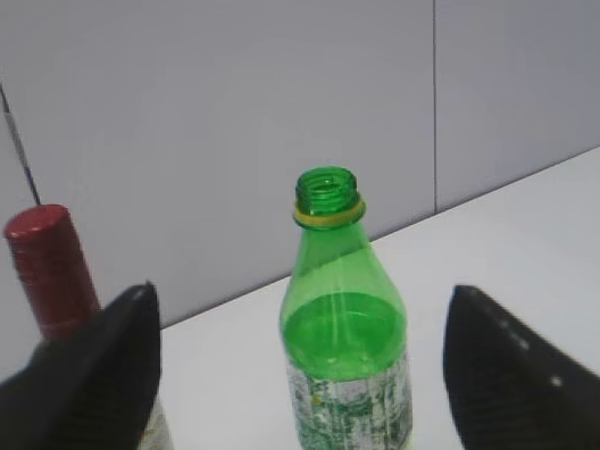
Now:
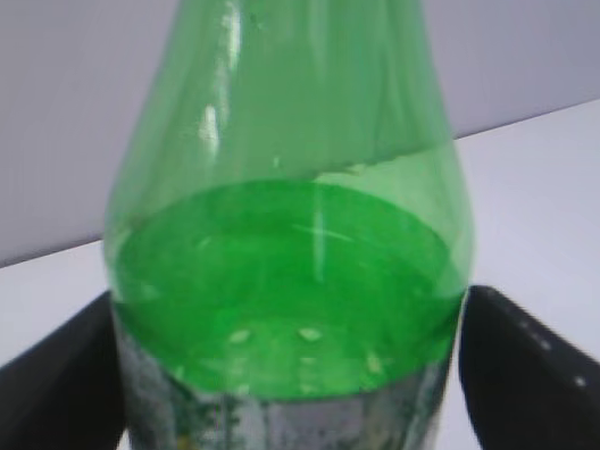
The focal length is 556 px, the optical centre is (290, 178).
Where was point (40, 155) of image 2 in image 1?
[206, 257]
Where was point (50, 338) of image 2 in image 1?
on the gripper
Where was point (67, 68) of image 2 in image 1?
[217, 205]
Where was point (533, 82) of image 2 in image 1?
[561, 141]
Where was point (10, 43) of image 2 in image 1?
[186, 198]
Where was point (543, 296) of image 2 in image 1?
[547, 324]
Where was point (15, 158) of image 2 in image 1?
[192, 262]
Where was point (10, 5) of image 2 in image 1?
[185, 178]
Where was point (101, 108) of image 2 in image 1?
[238, 223]
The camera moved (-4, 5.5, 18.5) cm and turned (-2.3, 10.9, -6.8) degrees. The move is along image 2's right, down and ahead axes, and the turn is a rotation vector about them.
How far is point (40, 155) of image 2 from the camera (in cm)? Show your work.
Match in image 1: (206, 257)
Lens distortion: small
Corrected for the turn = (206, 257) rotated by (2.3, -10.9, 6.8) degrees = (86, 220)
Disparity in y = 220 - 155 = 65 px
Pixels from centre = 220 - 178 = 42 px
Depth = (focal length * move down - pixels from centre * move ahead) / disparity = (556 * 5.5 - 42 * 18.5) / 65 = (3058 - 777) / 65 = 2281 / 65 = 35.1 cm
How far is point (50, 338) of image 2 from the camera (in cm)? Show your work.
Match in image 1: it moves with the camera, so can't triangulate
Estimated depth ≈ 9.4 cm
